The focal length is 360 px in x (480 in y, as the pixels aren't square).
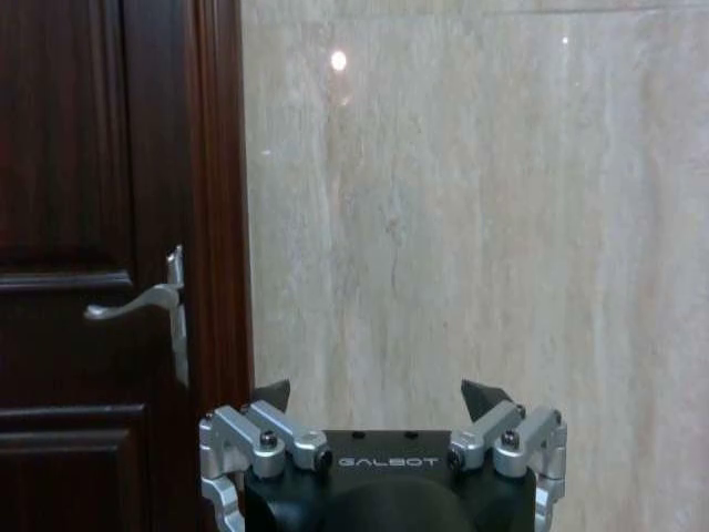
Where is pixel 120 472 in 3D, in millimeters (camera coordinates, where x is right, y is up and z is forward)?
(-329, -211, 490)

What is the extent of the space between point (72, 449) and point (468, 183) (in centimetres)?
58.1

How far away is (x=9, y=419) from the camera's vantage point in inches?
19.21

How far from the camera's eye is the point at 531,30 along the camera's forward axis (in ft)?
1.198

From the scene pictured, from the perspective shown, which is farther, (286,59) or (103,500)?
(103,500)

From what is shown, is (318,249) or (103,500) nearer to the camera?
(318,249)

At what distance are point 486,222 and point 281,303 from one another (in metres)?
0.227

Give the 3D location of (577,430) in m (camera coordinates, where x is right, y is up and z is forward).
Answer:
(0.241, -0.132, 0.387)

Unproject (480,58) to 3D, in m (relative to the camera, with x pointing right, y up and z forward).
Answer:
(0.126, 0.164, 0.367)

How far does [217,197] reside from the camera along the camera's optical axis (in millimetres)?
353

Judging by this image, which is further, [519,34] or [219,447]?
[519,34]

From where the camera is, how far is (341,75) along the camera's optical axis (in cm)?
36.9

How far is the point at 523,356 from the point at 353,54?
0.299 m

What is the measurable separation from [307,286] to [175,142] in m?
0.243

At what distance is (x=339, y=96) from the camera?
370 millimetres

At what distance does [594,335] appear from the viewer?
0.382 meters

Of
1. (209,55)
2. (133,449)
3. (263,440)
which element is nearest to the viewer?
(263,440)

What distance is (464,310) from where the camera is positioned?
0.381 meters

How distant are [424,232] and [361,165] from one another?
0.085 m

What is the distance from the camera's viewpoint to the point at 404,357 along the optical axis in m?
0.384

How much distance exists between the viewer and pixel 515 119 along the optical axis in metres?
0.370

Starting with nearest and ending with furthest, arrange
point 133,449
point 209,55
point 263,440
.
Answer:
1. point 263,440
2. point 209,55
3. point 133,449

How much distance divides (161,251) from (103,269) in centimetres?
8.3
